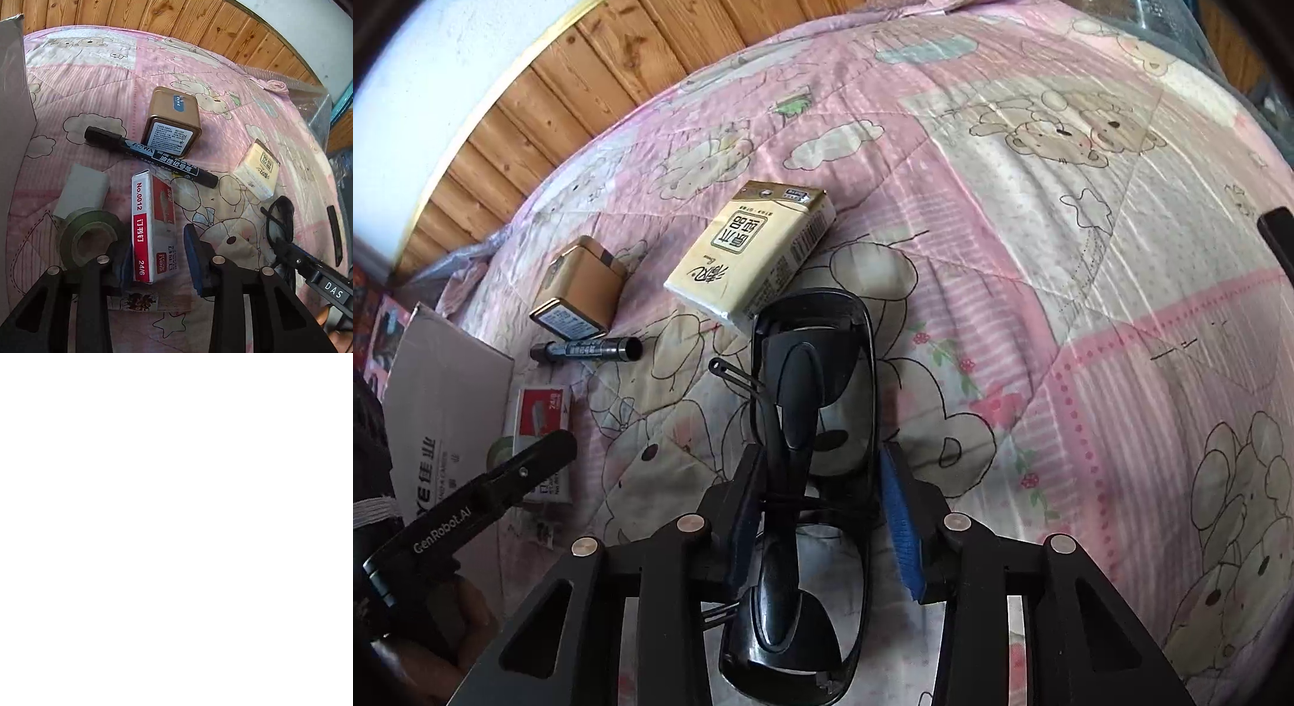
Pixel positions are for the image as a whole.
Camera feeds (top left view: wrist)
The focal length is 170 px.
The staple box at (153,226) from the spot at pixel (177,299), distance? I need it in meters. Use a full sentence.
The distance from the staple box at (153,226) to the spot at pixel (177,299) is 0.07m.
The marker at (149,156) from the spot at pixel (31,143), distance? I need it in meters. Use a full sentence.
The distance from the marker at (149,156) to the spot at pixel (31,143) is 0.12m.
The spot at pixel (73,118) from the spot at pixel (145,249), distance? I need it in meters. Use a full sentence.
The distance from the spot at pixel (73,118) to the spot at pixel (145,249) is 0.15m.
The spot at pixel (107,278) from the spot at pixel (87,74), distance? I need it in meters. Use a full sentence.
The distance from the spot at pixel (107,278) to the spot at pixel (87,74) is 0.25m.
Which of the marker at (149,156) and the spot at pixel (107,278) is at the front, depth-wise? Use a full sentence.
Looking at the marker at (149,156) and the spot at pixel (107,278), the camera sits closer to the spot at pixel (107,278).
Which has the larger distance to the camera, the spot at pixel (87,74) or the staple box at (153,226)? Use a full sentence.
Checking the spot at pixel (87,74) against the staple box at (153,226), the farther from the camera turns out to be the spot at pixel (87,74).
